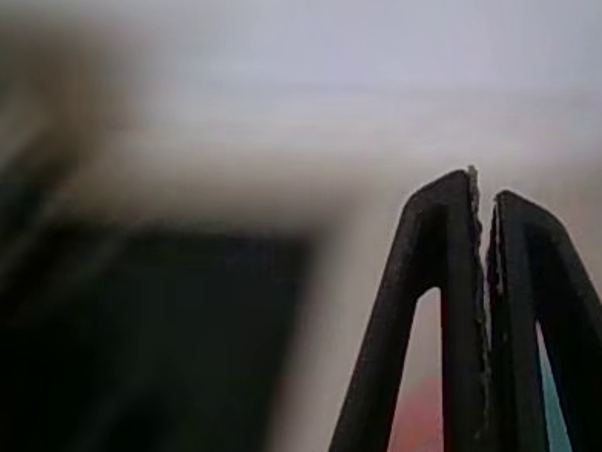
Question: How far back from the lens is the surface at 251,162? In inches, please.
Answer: About 27.5 inches.

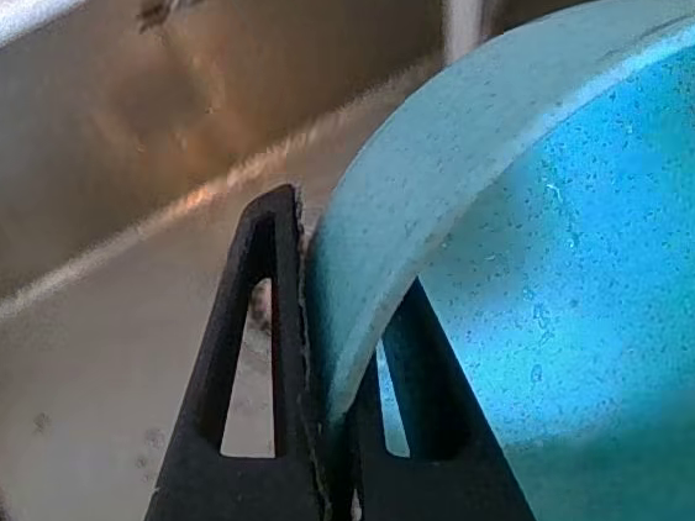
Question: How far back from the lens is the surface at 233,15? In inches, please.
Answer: About 17.5 inches.

